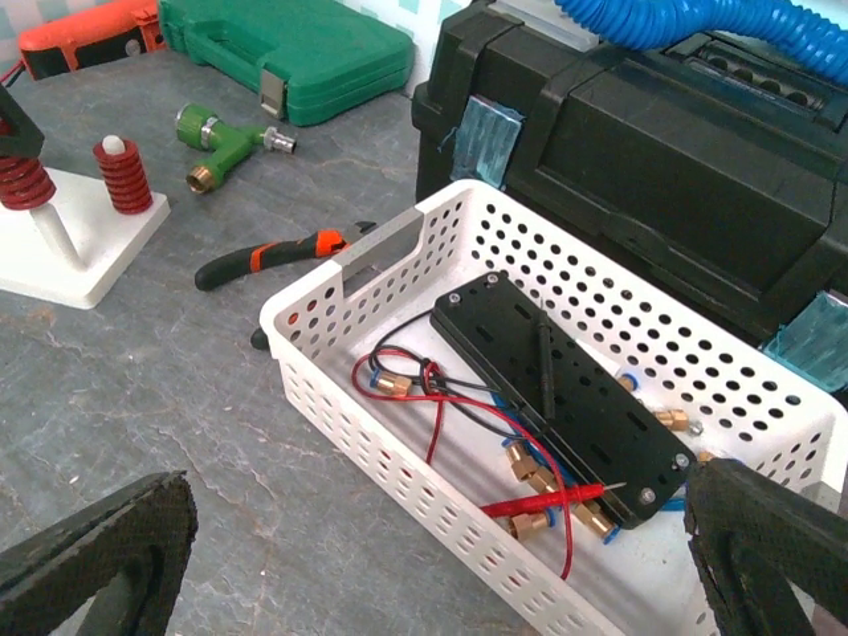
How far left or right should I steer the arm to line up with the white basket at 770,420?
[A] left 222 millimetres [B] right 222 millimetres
[B]
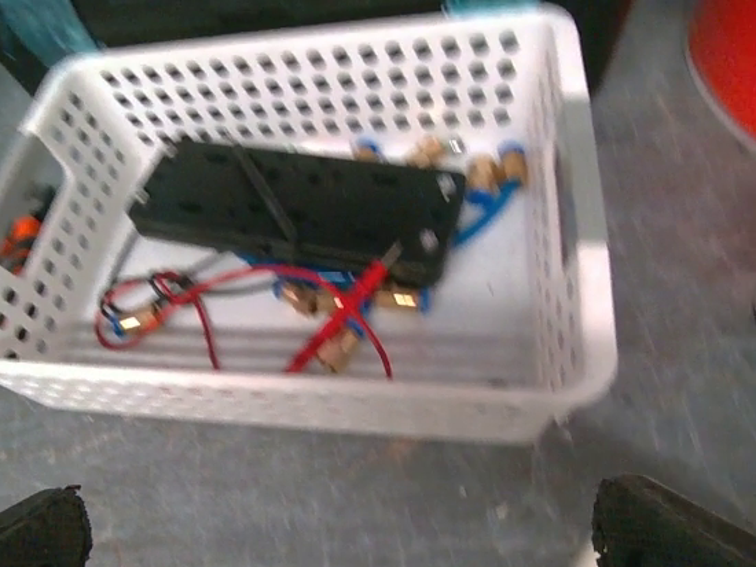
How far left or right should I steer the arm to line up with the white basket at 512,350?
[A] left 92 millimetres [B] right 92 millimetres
[B]
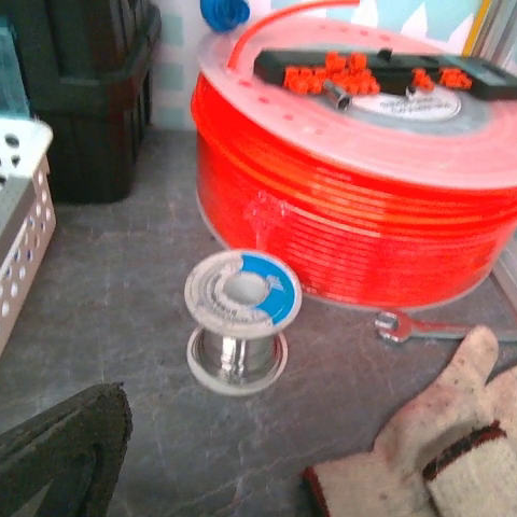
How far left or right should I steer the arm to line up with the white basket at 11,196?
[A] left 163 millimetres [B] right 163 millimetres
[A]
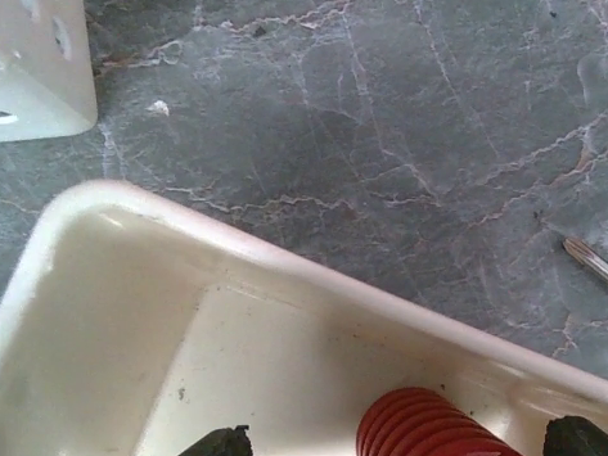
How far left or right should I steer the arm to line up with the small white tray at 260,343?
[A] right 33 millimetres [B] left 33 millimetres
[B]
